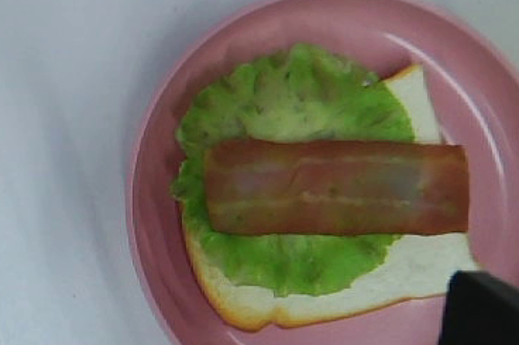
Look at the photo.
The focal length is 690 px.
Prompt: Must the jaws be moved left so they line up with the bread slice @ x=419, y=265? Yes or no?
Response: no

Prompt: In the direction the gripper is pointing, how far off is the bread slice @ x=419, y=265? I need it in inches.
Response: 7.4

